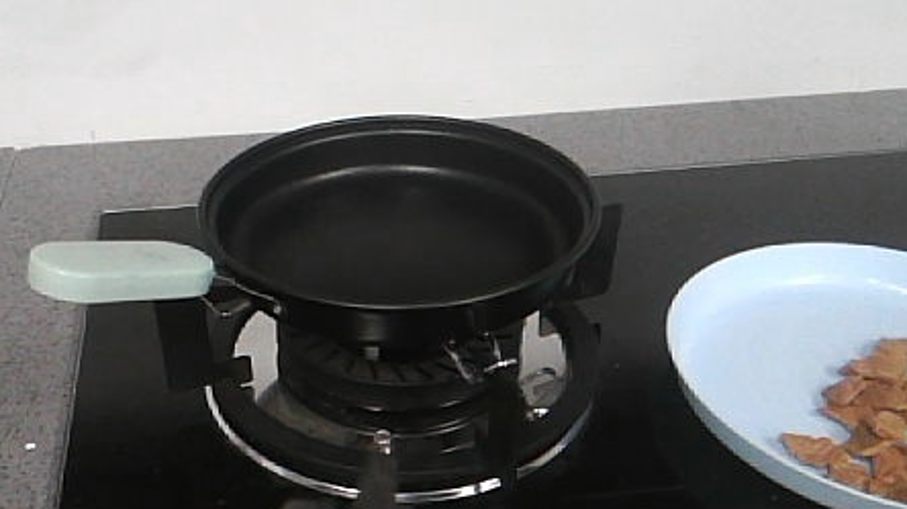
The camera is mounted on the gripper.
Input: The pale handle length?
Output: 61 mm
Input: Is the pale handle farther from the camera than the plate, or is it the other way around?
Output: the plate
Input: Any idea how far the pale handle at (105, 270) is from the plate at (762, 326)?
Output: 315 mm
